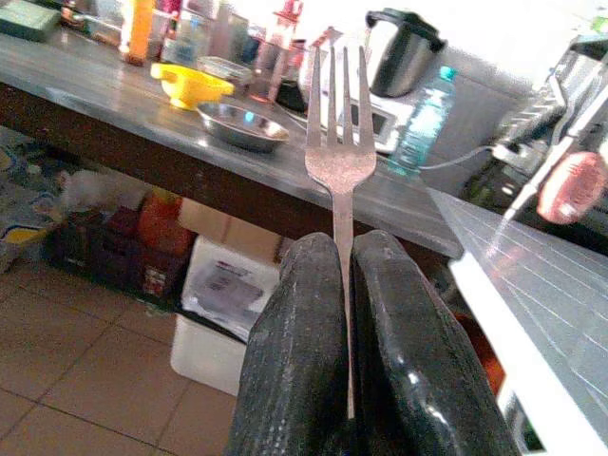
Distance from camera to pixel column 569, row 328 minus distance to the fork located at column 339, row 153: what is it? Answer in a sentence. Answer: How much farther pixel column 569, row 328 is than the fork located at column 339, row 153 from the camera: 29.7 cm.
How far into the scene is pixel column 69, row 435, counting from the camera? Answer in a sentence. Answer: From the viewpoint of this photo, pixel column 69, row 435 is 83.4 cm away.
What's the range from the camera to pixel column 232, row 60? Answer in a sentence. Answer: In camera coordinates, pixel column 232, row 60 has a depth of 112.5 cm.
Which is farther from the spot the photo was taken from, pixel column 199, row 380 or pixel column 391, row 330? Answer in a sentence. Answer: Depth comparison of pixel column 199, row 380 and pixel column 391, row 330: the farther is pixel column 199, row 380.
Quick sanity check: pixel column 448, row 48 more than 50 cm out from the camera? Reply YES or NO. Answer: YES
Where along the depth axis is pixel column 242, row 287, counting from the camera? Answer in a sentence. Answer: In camera coordinates, pixel column 242, row 287 has a depth of 102.9 cm.
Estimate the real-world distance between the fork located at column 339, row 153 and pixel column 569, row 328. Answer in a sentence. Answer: The direct distance between the fork located at column 339, row 153 and pixel column 569, row 328 works out to 43.4 cm.
